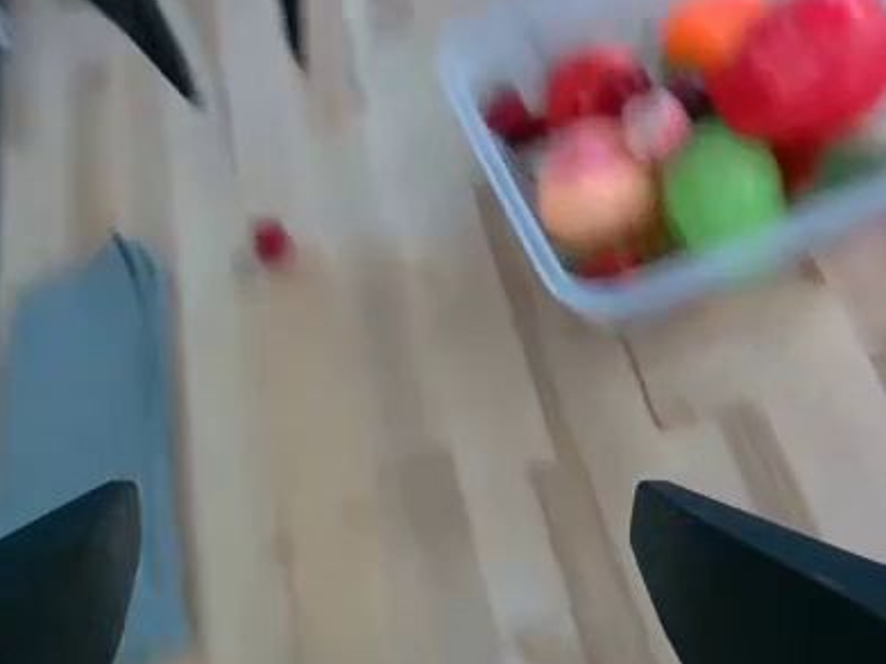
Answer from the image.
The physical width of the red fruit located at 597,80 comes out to 44 millimetres.
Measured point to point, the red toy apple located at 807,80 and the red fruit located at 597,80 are 94 millimetres apart.
